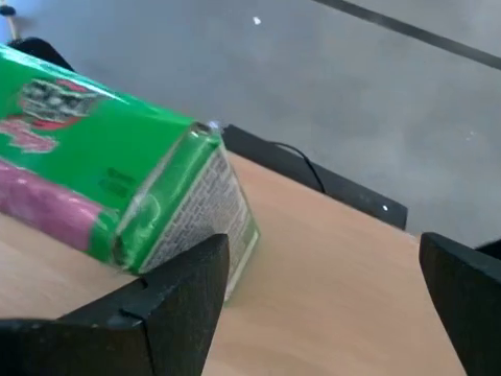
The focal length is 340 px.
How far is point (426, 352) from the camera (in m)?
0.176
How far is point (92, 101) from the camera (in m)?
0.081
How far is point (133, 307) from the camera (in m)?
0.061
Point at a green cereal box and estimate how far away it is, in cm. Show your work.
Pixel: (105, 168)
Edge pixels: (69, 244), (127, 95)
Apparent span = sqrt((127 - 69)^2 + (244 - 95)^2) = 160 px
Actual span ≈ 3.7 cm
Depth = focal length * actual span / apparent span = 340 * 3.7 / 160 = 7.9 cm
